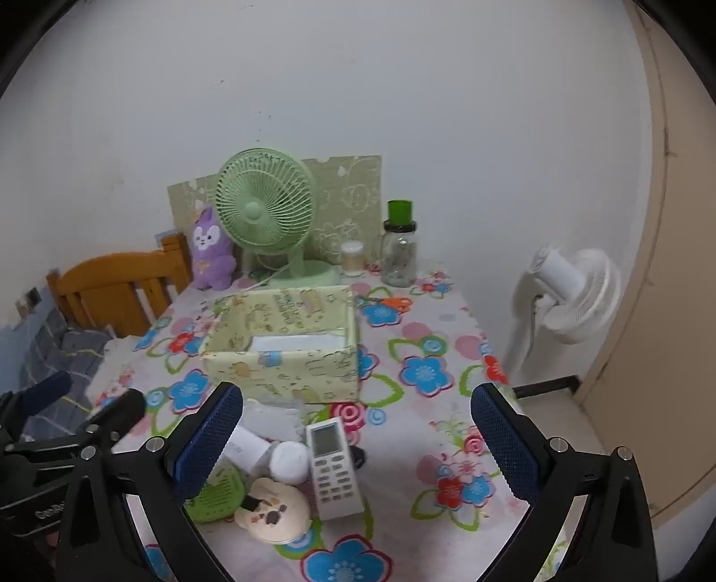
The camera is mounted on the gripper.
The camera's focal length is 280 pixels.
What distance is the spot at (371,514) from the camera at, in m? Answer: Approximately 0.225 metres
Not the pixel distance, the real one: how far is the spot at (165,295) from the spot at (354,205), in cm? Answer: Approximately 67.6 centimetres
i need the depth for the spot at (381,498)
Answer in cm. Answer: Approximately 24.0 centimetres
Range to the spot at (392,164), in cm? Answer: Approximately 60.6 centimetres
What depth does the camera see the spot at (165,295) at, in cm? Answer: Approximately 76.3 centimetres
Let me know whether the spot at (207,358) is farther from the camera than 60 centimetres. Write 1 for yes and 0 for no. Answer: 0
